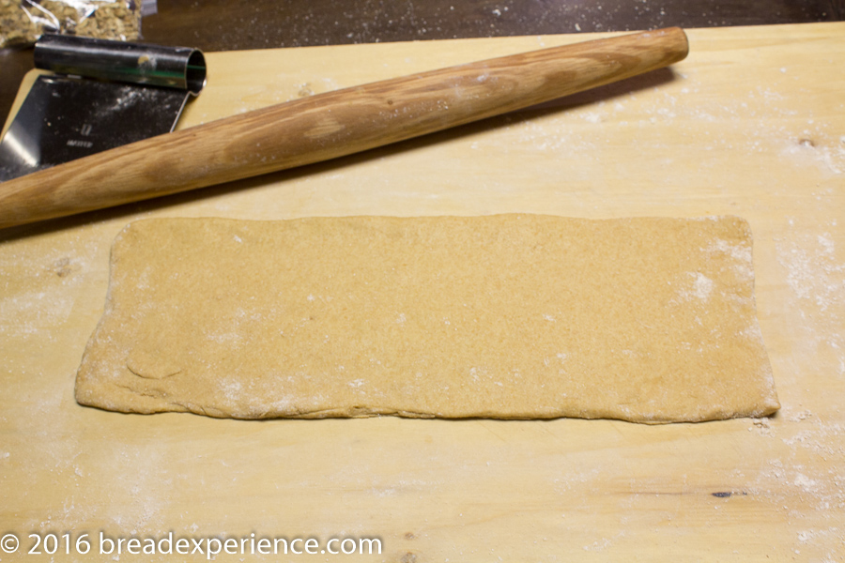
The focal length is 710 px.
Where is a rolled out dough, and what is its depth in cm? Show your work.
Pixel: (433, 318)
Edge pixels: (99, 323), (757, 323)
Span in pixels = 757 - 99 = 658 px
Actual span ≈ 45.0 cm
Distance from the camera = focal length * actual span / span in pixels = 710 * 45.0 / 658 = 48.6 cm
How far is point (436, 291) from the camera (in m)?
0.49
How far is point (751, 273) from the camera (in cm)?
48.9
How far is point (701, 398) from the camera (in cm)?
45.8
